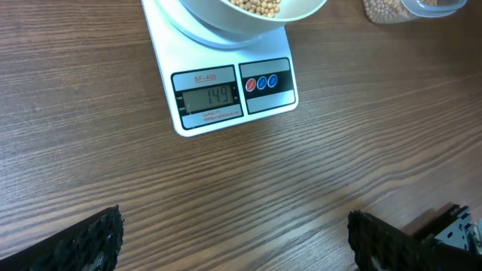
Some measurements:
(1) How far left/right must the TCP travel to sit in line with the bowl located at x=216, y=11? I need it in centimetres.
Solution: Left by 1.9 cm.
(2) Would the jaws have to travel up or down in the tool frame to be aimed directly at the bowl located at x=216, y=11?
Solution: Up.
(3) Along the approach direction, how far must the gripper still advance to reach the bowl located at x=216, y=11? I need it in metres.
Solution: 0.136 m.
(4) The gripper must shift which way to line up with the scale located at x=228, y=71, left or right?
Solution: Left.
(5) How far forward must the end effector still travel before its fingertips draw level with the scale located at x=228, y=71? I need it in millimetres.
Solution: 186 mm.
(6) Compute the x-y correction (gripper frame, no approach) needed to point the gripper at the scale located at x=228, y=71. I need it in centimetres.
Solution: Left by 1.4 cm; up by 2.1 cm.
